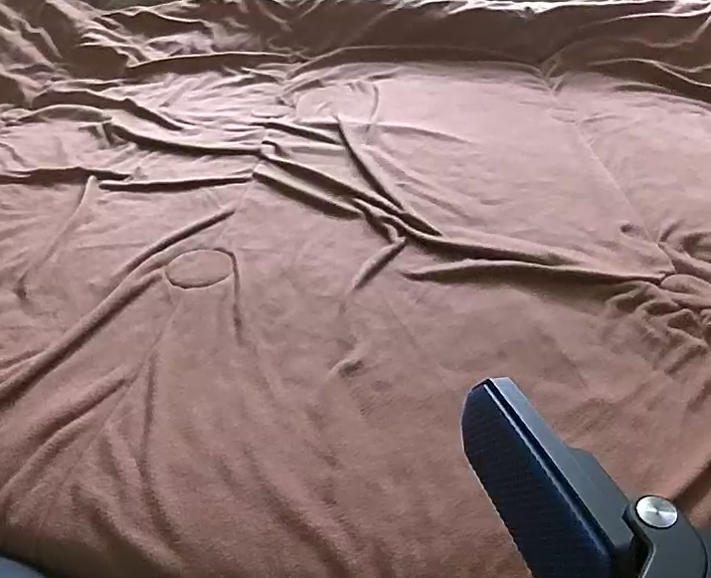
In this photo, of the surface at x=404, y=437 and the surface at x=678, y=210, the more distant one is the surface at x=678, y=210.
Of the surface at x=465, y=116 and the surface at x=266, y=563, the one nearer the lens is the surface at x=266, y=563.
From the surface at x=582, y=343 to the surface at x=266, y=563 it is 21.5 cm.
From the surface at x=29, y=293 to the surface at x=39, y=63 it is 57.1 cm.
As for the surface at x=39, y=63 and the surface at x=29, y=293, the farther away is the surface at x=39, y=63.
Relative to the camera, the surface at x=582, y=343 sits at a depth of 34.9 cm.
